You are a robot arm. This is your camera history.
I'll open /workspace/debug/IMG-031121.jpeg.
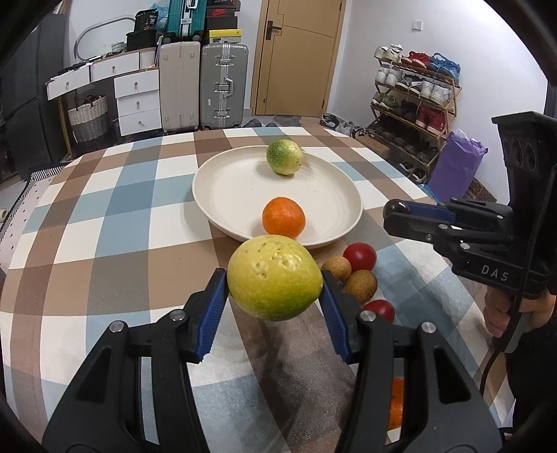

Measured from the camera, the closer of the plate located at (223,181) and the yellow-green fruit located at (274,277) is the yellow-green fruit.
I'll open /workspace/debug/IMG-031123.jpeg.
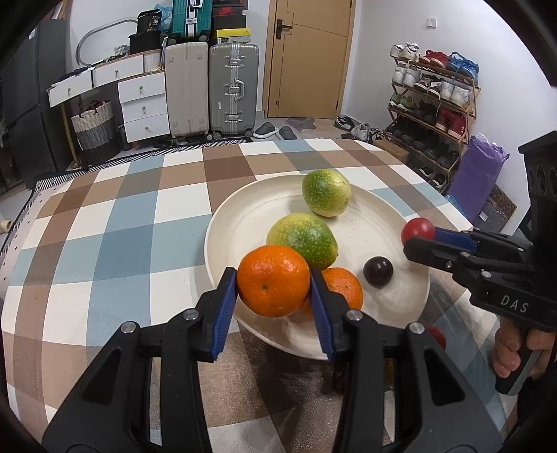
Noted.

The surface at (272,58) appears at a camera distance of 1.60 m.
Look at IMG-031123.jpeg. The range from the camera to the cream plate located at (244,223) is 0.20 m.
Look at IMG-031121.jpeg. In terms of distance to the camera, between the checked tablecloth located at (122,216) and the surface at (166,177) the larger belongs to the surface at (166,177).
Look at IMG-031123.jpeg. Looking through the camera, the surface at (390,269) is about 0.15 m away.
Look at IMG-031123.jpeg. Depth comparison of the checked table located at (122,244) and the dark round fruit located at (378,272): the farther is the checked table.
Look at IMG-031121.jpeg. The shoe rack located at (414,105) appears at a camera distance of 1.16 m.
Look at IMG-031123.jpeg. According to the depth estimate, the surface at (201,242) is 0.19 m from the camera.
